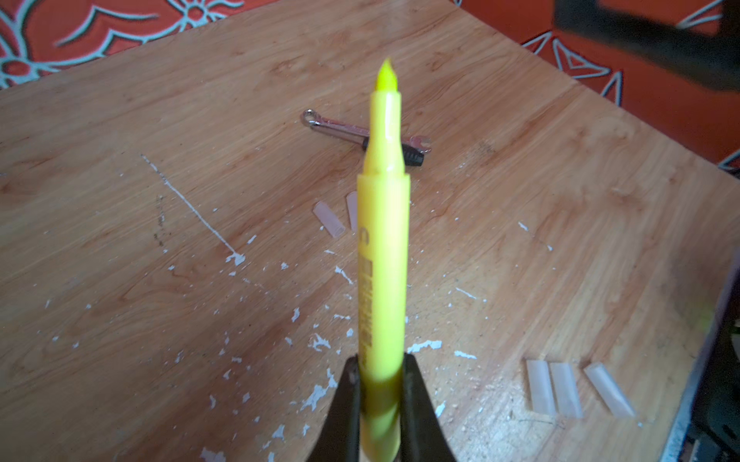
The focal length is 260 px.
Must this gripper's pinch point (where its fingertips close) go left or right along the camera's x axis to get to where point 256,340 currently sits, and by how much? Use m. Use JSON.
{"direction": "left", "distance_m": 0.100}

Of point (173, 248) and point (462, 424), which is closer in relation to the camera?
point (462, 424)

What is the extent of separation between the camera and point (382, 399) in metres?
0.08

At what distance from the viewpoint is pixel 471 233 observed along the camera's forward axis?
0.917ft

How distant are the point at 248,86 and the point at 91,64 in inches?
8.25

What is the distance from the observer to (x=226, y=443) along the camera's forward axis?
0.19 m

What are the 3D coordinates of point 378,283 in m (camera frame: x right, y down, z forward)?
(0.001, 0.016, 0.073)

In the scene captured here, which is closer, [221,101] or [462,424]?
[462,424]

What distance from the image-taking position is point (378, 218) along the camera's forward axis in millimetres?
69

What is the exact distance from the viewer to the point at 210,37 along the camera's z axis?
395 mm

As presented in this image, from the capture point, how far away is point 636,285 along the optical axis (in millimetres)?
267

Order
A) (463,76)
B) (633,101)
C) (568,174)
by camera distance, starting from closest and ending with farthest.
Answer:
(568,174)
(463,76)
(633,101)

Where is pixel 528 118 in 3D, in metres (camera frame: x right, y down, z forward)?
(0.217, -0.137, 0.370)

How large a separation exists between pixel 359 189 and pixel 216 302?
0.22 metres

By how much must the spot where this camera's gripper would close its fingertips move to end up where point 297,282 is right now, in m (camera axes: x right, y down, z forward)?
(-0.073, 0.002, 0.147)

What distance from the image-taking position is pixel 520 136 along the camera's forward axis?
0.35 metres

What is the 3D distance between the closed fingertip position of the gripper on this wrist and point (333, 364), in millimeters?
138

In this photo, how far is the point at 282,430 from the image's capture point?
19.3cm

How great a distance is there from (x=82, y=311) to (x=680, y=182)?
0.66 m

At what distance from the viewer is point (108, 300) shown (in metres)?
0.22

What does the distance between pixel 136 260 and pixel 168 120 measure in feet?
0.56

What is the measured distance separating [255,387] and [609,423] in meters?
0.29

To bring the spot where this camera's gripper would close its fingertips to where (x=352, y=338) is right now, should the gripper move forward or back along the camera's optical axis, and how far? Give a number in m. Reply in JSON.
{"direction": "forward", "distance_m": 0.130}

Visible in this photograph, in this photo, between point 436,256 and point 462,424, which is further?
point 436,256

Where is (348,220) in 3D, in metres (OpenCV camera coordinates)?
(-0.029, -0.002, 0.275)

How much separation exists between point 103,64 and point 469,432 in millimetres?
583

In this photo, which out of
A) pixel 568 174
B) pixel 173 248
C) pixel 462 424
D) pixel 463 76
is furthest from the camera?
pixel 463 76
